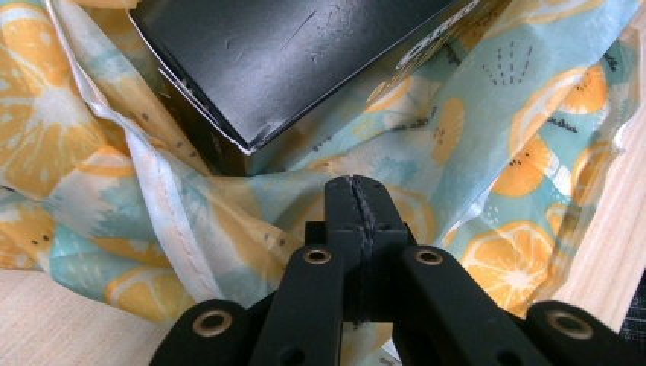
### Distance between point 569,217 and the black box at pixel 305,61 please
About 13.3 cm

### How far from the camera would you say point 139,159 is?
About 7.4 cm

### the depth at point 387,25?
About 9.0 cm

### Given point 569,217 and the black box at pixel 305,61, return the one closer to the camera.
The black box at pixel 305,61

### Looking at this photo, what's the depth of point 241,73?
About 7.9 cm

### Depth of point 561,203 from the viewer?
About 14.3 cm

